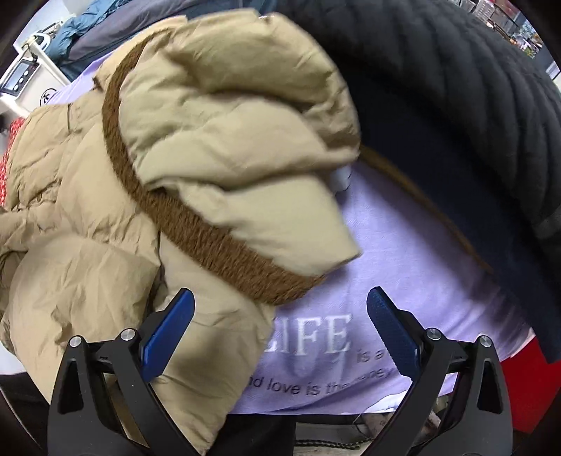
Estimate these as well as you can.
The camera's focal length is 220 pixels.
Input: Estimate depth: the lilac cloth located at <403, 246>. Answer in a sentence.
Output: The z-distance from the camera to the lilac cloth located at <403, 246> is 20 cm.
Input: How far does the camera sit from point <342, 138>? Answer in a sentence.
Output: The scene depth at point <342, 138> is 15 cm.
Input: Give me the depth of point <256, 67>. Answer in a sentence.
Output: The z-distance from the camera to point <256, 67> is 11 cm.
Input: Depth reading at point <343, 374>? Answer in a sentence.
Output: The range from the camera to point <343, 374> is 17 cm.
